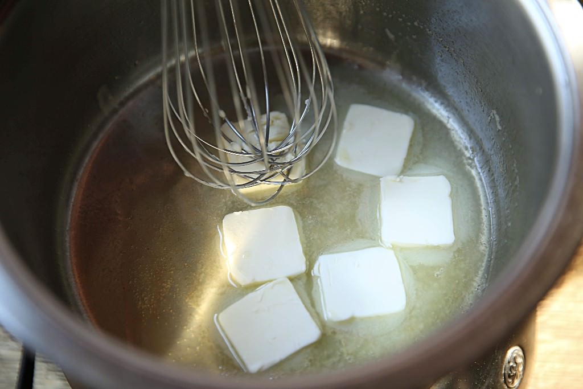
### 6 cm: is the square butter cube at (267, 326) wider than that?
No

